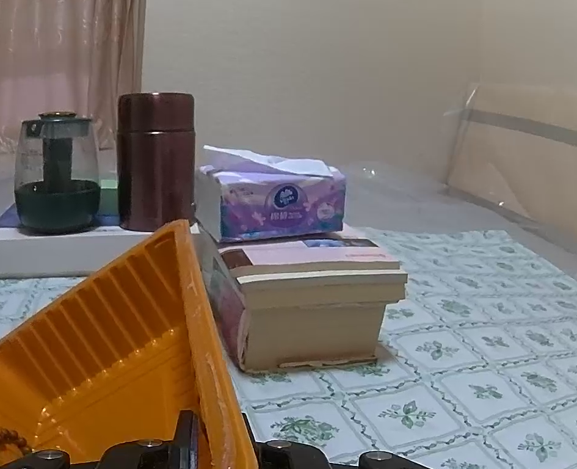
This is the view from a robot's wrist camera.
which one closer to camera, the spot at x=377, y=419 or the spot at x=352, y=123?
spot at x=377, y=419
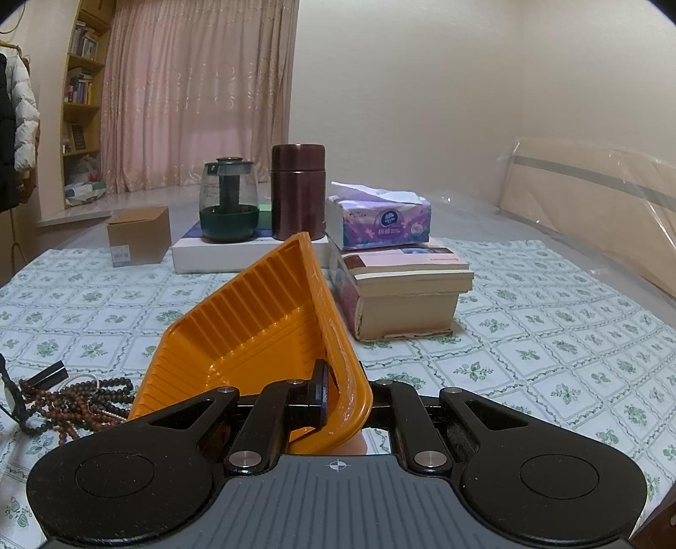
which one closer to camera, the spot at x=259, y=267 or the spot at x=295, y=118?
spot at x=259, y=267
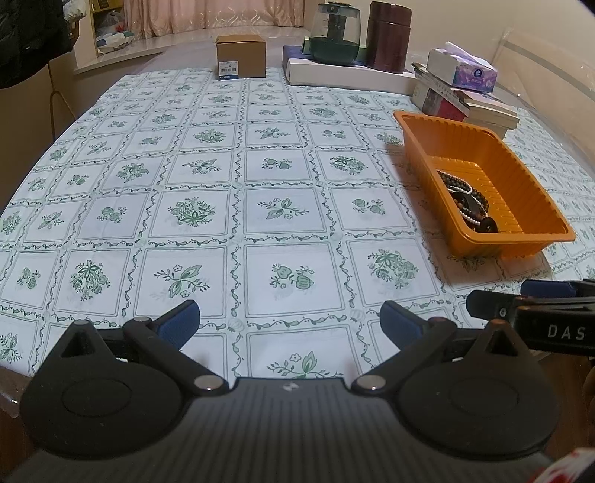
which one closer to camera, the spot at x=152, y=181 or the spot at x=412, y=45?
spot at x=152, y=181
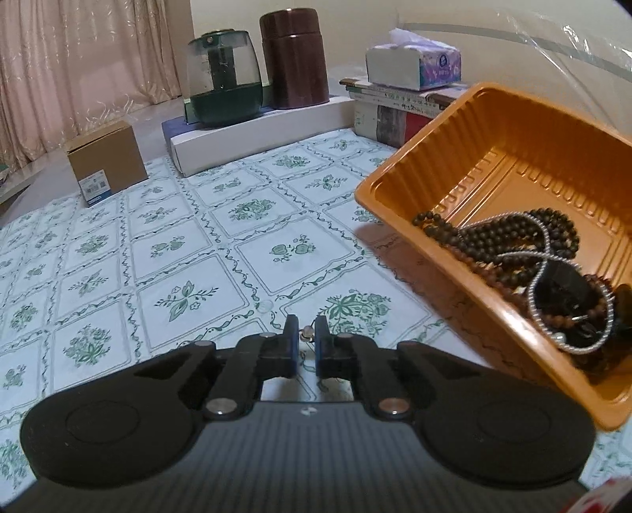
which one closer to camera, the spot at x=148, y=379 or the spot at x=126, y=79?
spot at x=148, y=379
